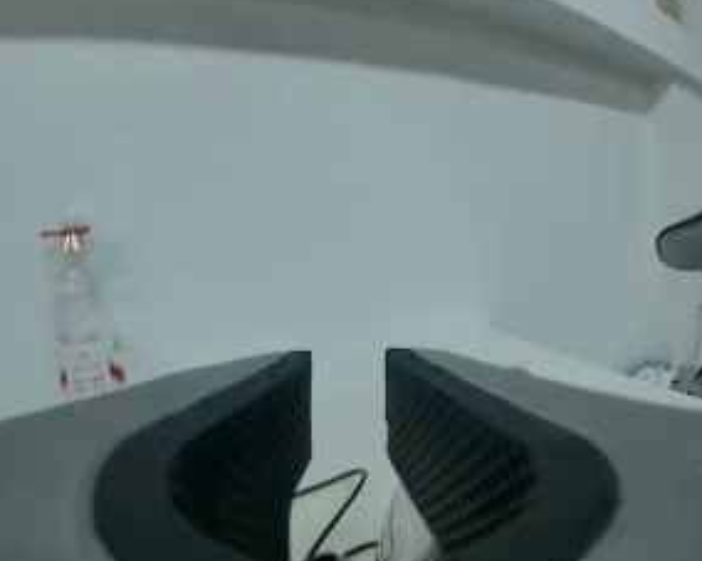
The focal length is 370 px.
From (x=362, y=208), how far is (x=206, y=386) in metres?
0.575

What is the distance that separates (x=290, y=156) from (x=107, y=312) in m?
0.367

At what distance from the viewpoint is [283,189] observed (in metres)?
0.576

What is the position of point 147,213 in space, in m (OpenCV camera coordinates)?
(-0.296, -0.085, 0.497)

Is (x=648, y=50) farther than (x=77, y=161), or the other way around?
(x=648, y=50)

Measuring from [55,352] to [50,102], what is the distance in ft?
1.122

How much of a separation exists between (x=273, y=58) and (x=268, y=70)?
0.024m

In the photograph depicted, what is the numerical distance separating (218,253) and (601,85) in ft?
3.910

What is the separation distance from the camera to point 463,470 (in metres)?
0.090

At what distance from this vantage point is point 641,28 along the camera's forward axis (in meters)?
0.752

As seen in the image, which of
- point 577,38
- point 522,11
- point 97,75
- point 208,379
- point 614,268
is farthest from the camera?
point 614,268

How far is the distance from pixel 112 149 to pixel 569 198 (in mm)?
1047

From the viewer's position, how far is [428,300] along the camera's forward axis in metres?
0.754

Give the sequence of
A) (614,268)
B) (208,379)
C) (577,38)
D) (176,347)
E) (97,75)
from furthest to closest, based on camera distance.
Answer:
(614,268) → (577,38) → (176,347) → (97,75) → (208,379)

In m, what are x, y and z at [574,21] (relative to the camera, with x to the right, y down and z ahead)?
(0.538, -0.575, 0.650)

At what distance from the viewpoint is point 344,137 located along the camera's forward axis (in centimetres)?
60.2

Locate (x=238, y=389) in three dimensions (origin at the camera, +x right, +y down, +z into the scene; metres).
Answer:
(-0.028, 0.028, 0.095)

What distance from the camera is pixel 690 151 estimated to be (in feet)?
3.762

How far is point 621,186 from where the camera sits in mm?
1046

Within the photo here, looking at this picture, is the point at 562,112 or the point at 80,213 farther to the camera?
the point at 562,112

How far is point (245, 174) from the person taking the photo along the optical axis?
0.546 metres

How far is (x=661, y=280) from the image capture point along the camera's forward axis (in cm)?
126.3

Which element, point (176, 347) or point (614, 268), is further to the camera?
point (614, 268)
